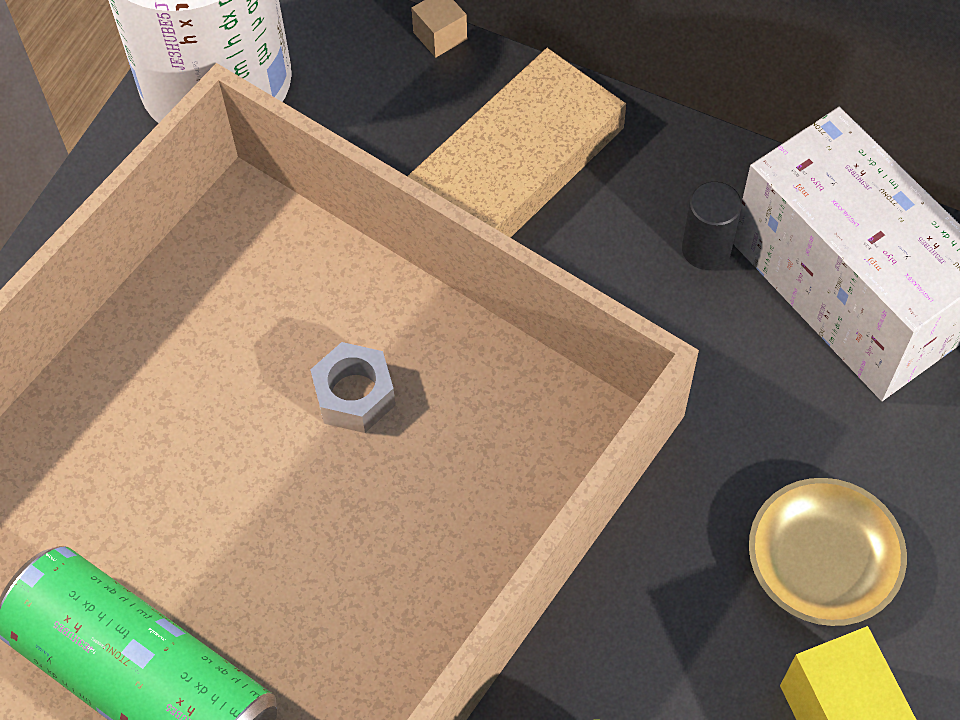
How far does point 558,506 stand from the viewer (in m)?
0.851

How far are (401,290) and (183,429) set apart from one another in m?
0.138

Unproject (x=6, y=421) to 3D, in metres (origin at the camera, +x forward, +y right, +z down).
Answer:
(0.877, -0.247, 0.032)

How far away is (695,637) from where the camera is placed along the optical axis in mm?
822

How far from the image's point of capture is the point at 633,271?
36.08 inches

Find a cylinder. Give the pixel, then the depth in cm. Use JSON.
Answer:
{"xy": [711, 225], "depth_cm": 87.5}

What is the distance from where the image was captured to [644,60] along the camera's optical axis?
1050 millimetres

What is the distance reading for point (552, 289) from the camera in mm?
836

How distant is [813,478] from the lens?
2.765ft

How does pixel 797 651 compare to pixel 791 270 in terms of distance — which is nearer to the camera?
pixel 797 651

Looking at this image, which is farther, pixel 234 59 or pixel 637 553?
pixel 234 59

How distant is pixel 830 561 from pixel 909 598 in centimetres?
4.2

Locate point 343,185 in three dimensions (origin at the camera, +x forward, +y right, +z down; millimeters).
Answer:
(893, -72, -93)

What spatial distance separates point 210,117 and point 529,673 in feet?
1.111

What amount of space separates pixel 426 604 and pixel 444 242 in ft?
0.611

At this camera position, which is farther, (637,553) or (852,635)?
(637,553)

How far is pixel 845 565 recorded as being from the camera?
2.736 ft

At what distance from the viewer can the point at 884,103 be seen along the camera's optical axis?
0.979 m

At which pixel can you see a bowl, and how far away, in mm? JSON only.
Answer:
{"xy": [827, 551], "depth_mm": 837}
